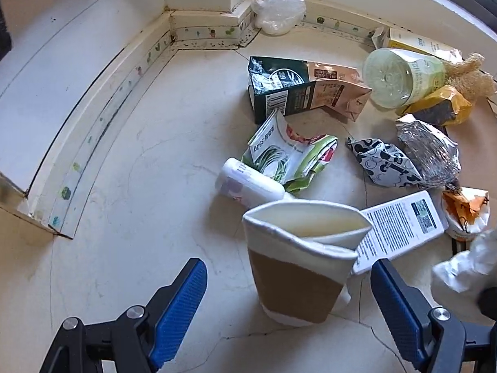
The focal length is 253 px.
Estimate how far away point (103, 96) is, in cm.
17.2
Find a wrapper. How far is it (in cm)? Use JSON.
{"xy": [491, 259], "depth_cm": 9.2}
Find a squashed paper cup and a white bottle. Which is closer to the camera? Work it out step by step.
Squashed paper cup: pixel (300, 267), depth ≈ 10.0 cm
White bottle: pixel (246, 181), depth ≈ 16.0 cm
Comparison: 10.0 < 16.0
Closer: squashed paper cup
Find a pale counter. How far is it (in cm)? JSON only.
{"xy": [132, 206], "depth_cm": 16.6}
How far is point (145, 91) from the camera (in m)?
0.214
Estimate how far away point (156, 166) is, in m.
0.183
